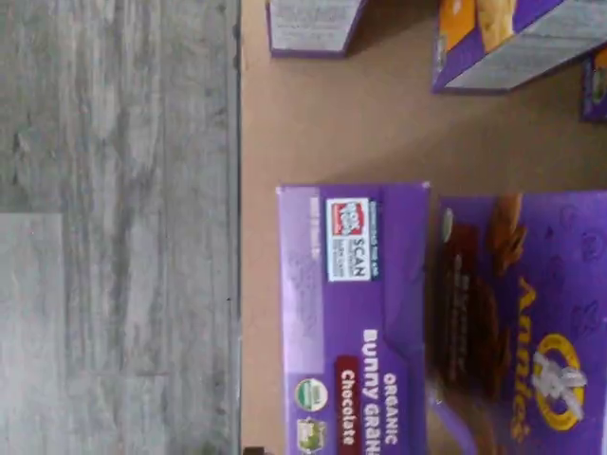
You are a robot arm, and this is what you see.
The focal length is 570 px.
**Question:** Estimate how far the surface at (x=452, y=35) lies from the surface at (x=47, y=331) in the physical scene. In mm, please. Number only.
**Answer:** 351

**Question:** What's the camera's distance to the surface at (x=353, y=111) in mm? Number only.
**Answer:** 370

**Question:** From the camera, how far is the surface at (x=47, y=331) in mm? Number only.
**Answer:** 434

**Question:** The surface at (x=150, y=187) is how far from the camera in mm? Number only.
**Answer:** 433

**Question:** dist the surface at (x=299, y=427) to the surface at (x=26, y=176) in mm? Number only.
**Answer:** 343

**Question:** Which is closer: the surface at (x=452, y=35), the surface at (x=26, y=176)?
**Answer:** surface at (x=452, y=35)

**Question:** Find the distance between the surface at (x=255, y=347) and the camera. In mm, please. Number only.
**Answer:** 375

